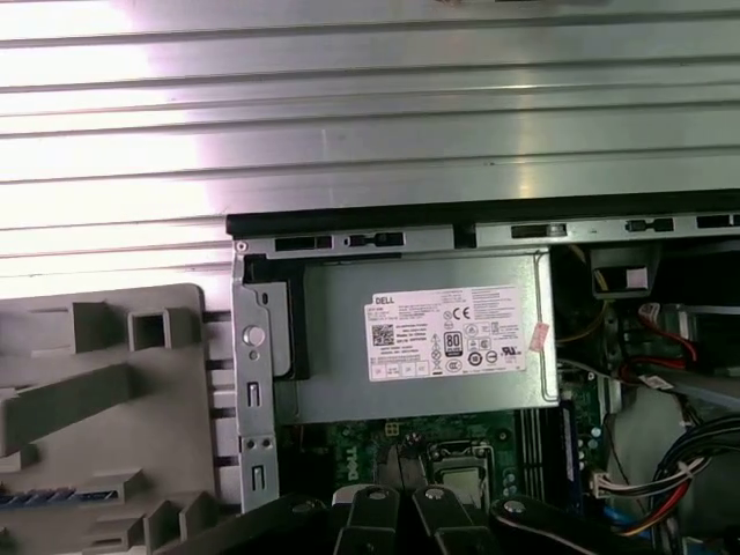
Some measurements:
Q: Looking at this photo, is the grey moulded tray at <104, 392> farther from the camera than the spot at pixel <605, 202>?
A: Yes
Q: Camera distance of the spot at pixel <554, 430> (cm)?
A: ~35.8 cm
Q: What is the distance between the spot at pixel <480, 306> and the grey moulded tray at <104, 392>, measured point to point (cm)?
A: ~28.3 cm
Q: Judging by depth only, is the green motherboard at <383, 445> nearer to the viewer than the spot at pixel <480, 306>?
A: No
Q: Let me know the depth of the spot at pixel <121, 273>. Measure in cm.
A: ~37.8 cm
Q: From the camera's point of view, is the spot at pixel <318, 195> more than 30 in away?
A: No
